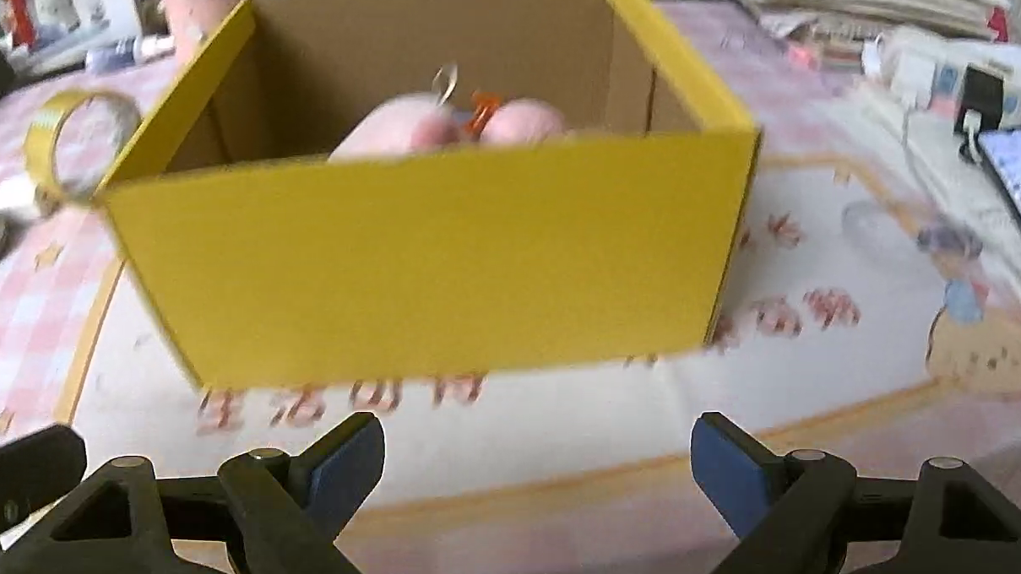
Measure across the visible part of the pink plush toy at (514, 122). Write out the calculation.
Real size ≈ 4.3 cm
Edges: (484, 124), (563, 119)
Apparent size = √((563 - 484)² + (124 - 119)²) = 79 px
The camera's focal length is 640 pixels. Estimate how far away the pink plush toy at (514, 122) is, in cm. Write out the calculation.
Depth = focal length · real size / apparent size = 640 · 4.3 / 79 = 34.8 cm
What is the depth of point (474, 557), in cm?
21.8
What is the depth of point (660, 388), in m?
0.276
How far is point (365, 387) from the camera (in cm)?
27.5
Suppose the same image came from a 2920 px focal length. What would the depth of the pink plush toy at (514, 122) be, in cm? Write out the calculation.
Depth = focal length · real size / apparent size = 2920 · 4.3 / 79 = 158.9 cm
